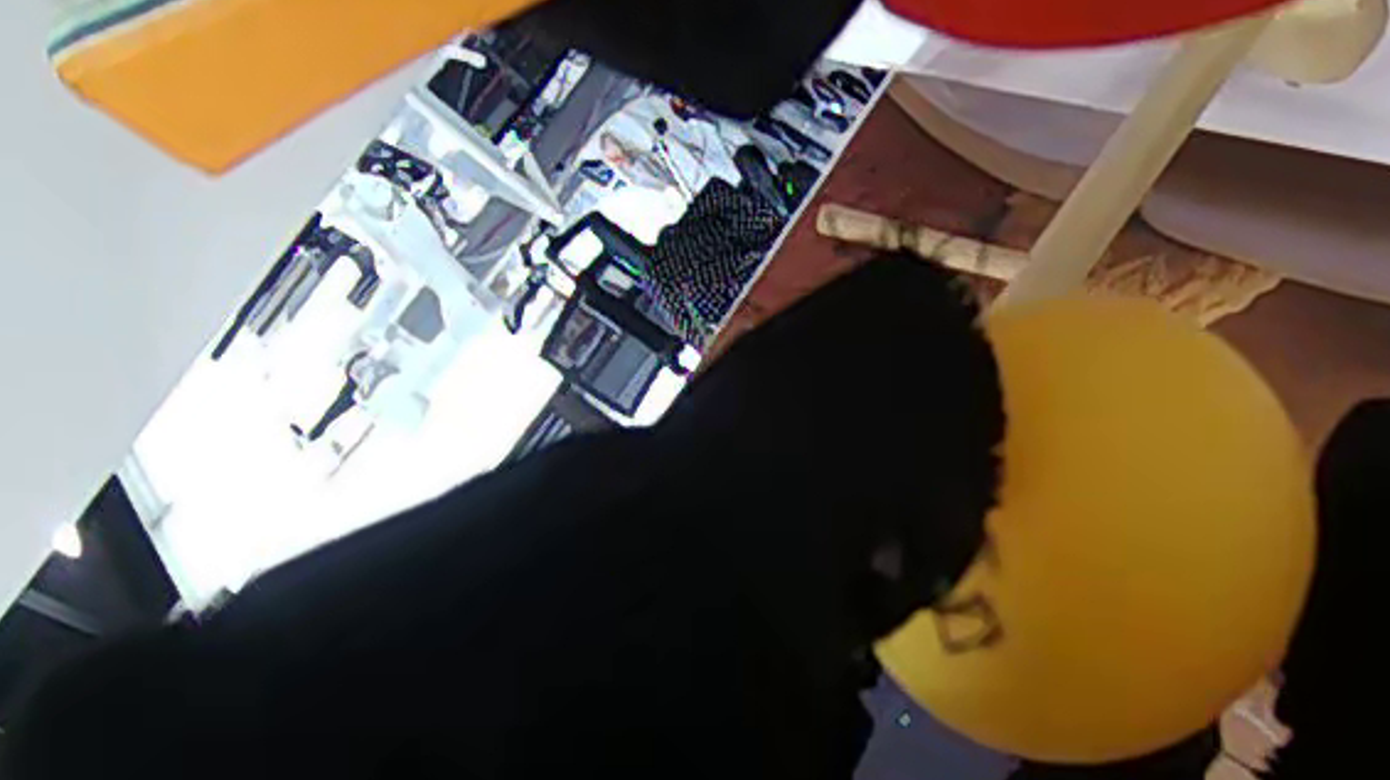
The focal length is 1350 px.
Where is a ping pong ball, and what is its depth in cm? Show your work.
Position in the image: (1115, 618)
Endpoints: (1045, 762), (1191, 323)
Apparent size = √((1191 − 1045)² + (762 − 323)²) = 463 px
Real size ≈ 3.8 cm
Distance from the camera = focal length × real size / apparent size = 1350 × 3.8 / 463 = 11.1 cm
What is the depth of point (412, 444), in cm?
351.8
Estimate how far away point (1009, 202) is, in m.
0.877
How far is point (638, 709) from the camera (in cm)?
6.9
